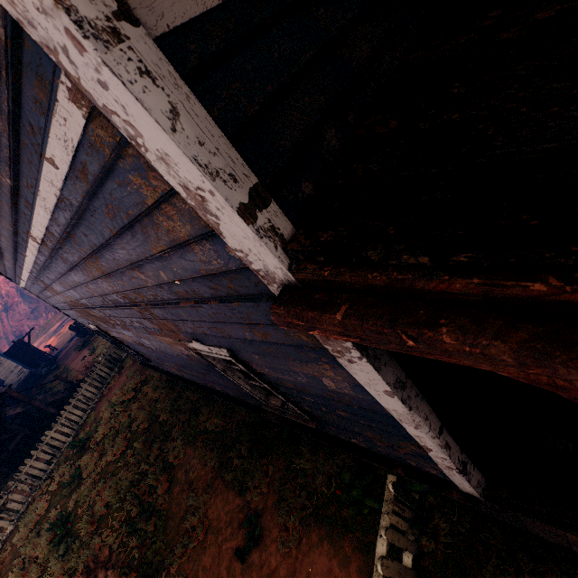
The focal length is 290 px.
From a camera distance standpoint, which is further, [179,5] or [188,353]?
[188,353]

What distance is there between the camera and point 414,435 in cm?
209

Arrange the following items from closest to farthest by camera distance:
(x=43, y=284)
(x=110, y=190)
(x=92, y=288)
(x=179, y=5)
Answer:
(x=179, y=5)
(x=110, y=190)
(x=92, y=288)
(x=43, y=284)

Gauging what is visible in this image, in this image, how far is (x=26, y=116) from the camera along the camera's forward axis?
114 centimetres

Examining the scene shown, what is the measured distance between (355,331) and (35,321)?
215 feet

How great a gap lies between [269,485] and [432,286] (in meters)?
6.02

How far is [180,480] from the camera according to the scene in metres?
7.06

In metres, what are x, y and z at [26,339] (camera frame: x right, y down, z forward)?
(-44.23, 8.45, 48.72)

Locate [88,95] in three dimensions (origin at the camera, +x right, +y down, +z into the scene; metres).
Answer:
(-0.59, -0.57, 0.85)

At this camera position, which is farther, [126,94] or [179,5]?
[179,5]

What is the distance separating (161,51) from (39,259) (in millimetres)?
3735

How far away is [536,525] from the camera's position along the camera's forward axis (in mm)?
2619

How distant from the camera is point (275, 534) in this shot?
477cm

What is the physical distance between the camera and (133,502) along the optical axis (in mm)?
7324

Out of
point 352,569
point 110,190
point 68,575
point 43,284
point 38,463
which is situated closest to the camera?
point 110,190

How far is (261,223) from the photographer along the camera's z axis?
41.7 inches

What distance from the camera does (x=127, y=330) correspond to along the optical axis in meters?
4.91

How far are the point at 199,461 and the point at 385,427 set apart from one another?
20.6 ft

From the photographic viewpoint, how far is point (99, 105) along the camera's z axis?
2.84ft

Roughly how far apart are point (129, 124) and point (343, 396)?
2097 millimetres

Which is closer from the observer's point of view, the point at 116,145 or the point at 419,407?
the point at 116,145

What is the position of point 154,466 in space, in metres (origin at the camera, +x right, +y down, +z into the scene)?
(-3.62, 4.79, 7.80)

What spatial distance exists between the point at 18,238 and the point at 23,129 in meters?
2.62
